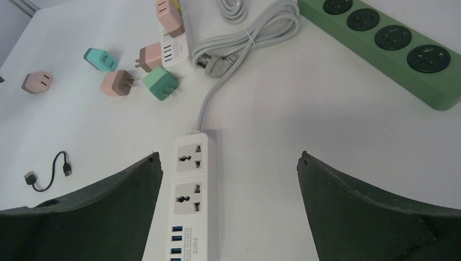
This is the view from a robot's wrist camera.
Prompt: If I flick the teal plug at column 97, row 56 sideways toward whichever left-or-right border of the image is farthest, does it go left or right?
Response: right

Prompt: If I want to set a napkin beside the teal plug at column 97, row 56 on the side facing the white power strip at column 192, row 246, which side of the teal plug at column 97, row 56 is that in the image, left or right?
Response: right

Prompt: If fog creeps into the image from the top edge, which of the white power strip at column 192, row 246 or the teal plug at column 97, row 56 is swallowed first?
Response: the teal plug

